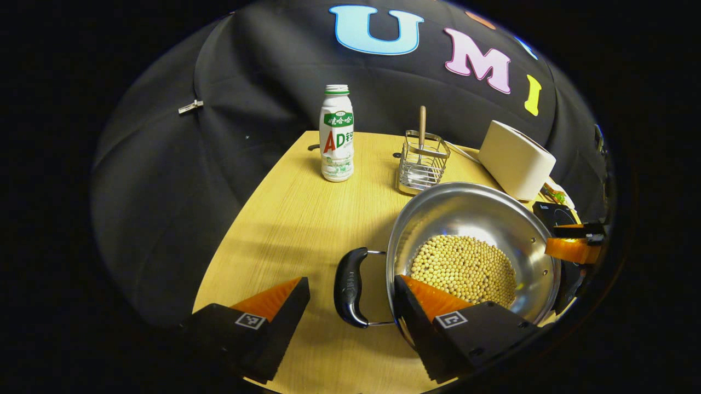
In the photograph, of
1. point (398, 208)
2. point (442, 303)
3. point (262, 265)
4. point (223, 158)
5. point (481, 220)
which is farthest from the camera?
point (223, 158)

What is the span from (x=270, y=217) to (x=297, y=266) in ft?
0.333

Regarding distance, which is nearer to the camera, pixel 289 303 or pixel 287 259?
pixel 289 303

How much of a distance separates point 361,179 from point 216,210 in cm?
57.1

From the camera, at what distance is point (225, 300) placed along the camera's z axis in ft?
0.441

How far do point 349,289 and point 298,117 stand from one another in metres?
0.616

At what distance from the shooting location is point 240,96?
1.339 feet

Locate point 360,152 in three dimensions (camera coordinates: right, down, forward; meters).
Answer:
(0.017, -0.141, 0.446)

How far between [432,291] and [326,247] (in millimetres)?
149

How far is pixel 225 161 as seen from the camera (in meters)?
0.509

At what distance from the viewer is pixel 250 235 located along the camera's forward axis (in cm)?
21.8

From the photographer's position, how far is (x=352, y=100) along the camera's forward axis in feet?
1.731

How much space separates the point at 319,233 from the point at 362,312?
132mm

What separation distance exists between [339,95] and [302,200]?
0.656ft

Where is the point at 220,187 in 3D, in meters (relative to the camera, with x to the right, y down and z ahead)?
(-0.496, -0.056, 0.520)

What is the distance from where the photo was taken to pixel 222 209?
21.55 inches

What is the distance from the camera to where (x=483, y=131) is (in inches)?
22.56

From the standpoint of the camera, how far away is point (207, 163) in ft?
1.478

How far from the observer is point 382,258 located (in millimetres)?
212

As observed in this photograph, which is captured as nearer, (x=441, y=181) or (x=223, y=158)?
(x=441, y=181)

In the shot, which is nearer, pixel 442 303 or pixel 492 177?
pixel 442 303

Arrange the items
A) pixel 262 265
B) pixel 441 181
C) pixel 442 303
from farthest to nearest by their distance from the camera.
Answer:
pixel 441 181
pixel 262 265
pixel 442 303

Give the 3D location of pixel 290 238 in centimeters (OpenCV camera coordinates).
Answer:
(-8.6, 5.8, 22.5)
